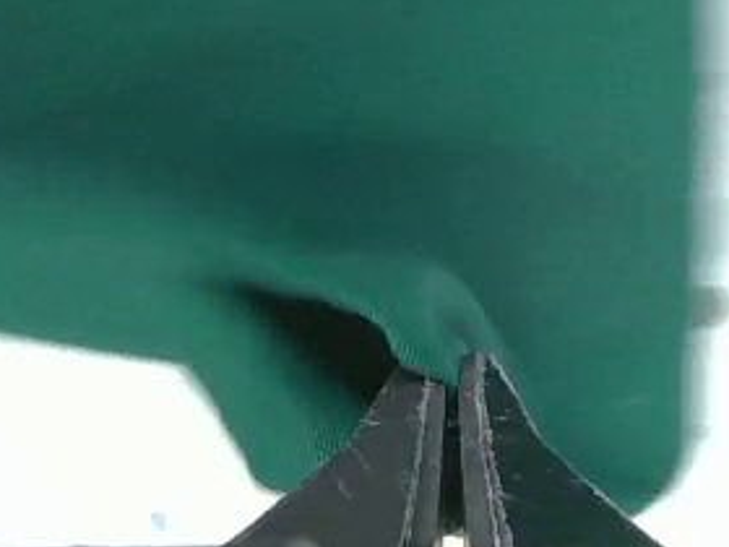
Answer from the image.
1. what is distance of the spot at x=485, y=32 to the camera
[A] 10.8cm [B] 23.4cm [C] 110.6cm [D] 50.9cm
B
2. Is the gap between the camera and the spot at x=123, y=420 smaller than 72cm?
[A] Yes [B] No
A
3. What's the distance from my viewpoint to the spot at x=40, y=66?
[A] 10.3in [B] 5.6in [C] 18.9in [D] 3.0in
A
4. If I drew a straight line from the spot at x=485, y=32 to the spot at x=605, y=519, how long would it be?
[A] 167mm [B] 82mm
A
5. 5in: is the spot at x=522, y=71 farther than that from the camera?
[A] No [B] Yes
B
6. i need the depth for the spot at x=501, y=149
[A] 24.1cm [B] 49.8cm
A
